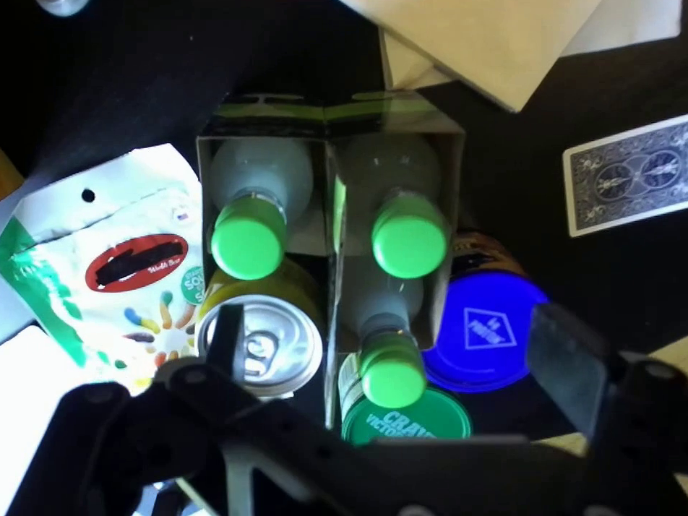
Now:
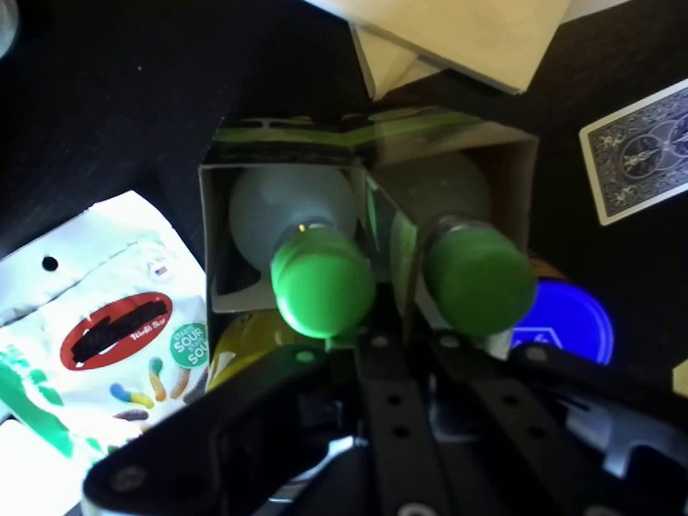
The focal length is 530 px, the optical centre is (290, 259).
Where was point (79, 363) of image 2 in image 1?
[100, 286]
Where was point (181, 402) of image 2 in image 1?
[184, 333]
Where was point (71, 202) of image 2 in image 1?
[114, 145]
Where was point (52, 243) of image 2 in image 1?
[92, 178]
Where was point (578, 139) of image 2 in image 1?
[561, 158]
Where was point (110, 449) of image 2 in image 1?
[116, 364]
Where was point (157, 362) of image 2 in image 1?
[168, 295]
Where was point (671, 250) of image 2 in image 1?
[627, 267]
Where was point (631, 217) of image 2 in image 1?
[597, 233]
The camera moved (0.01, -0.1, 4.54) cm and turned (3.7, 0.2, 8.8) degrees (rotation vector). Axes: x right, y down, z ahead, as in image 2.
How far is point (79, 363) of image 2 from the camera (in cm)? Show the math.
In image 1: (100, 286)
Lens distortion: small
Without the rotation = (100, 286) rotated by (-3.7, -0.2, -8.8) degrees = (106, 350)
Shift in x = 106 - 79 = 27 px
Pixels from centre = 106 - 290 = -184 px
Depth = (focal length * move right - pixels from centre * move ahead) / shift = (530 * 0.01 - (-184) * 4.54) / 27 = (5.3 - (-835.36)) / 27 = 840.66 / 27 = 31.1 cm
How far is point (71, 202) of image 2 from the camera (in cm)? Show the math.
In image 1: (114, 145)
Lens distortion: small
Without the rotation = (114, 145) rotated by (-3.7, -0.2, -8.8) degrees = (101, 208)
Shift in x = 101 - 71 = 30 px
Pixels from centre = 101 - 290 = -189 px
Depth = (focal length * move right - pixels from centre * move ahead) / shift = (530 * 0.01 - (-189) * 4.54) / 30 = (5.3 - (-858.06)) / 30 = 863.36 / 30 = 28.8 cm
